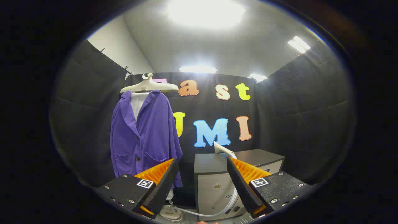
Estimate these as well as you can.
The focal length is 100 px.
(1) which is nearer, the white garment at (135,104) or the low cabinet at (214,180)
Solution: It's the low cabinet.
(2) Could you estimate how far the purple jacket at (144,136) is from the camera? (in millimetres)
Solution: Around 398 mm.
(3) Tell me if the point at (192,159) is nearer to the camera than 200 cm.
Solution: Yes
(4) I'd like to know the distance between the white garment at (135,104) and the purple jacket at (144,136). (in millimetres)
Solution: It's about 208 mm.
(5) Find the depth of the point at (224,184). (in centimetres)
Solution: 37.3 cm from the camera.
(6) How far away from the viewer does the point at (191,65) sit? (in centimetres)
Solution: Maybe 299.3 cm.
